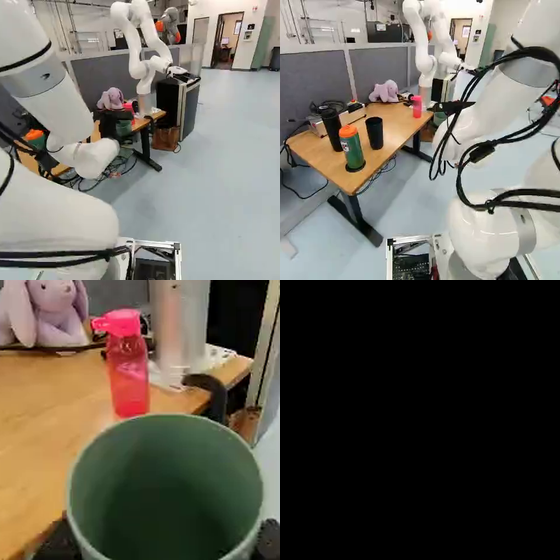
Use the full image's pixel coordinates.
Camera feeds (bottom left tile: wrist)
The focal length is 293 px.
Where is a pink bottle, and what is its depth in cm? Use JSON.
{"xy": [125, 369], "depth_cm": 46.3}
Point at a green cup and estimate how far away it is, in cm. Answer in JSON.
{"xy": [166, 554], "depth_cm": 19.3}
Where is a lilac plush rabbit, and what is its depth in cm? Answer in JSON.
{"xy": [40, 300], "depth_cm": 63.1}
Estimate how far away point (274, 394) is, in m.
1.486
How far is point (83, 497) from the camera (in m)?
0.121
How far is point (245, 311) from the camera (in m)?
1.172
